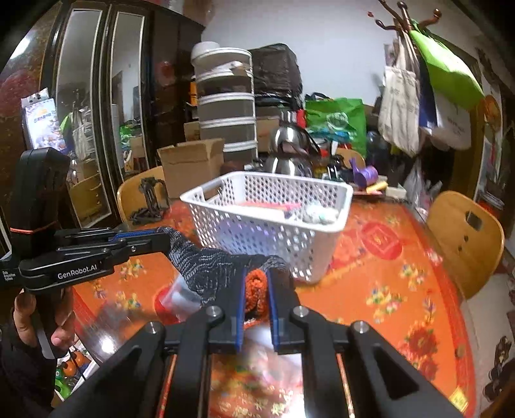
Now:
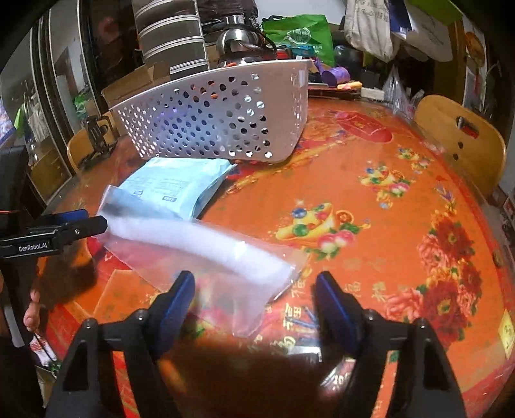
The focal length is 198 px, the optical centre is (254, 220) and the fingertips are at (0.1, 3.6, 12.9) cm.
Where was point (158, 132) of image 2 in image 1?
[224, 237]
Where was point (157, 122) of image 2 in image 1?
[225, 230]
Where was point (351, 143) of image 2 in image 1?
[367, 264]
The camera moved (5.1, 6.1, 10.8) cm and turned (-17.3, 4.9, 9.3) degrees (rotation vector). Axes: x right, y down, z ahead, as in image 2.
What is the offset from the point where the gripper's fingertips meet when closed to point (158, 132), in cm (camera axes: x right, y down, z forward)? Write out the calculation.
In image 1: (224, 237)
Lens distortion: too large to triangulate
Estimated depth ≈ 23.3 cm
Right of the camera ≈ -13.5 cm
Down from the camera ≈ -12.4 cm
From the fingertips = (right, down, depth) - fingertips = (-13.5, -12.4, 23.3) - (0.1, 3.6, 12.9) = (-13.6, -16.0, 10.4) cm
Between the fingers? no
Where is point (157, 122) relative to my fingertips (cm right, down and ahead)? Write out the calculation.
In image 1: (225, 230)
Lens distortion: too large to triangulate
Estimated depth ≈ 21.7 cm
Right of the camera ≈ -13.0 cm
Down from the camera ≈ -13.1 cm
From the fingertips = (right, down, depth) - fingertips = (-13.0, -13.1, 21.7) - (0.1, 3.6, 12.9) = (-13.1, -16.7, 8.8) cm
Between the fingers? no
